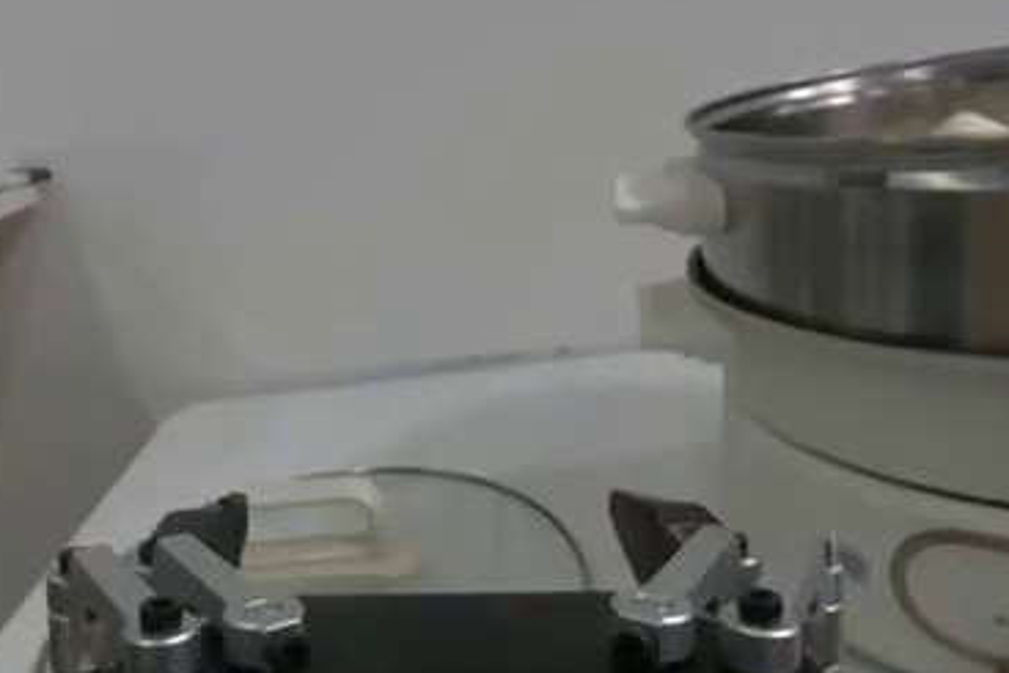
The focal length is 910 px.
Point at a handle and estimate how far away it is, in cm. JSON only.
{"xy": [672, 199], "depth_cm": 39.0}
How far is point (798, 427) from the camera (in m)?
0.359
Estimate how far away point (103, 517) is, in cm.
60.8
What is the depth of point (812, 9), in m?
0.670
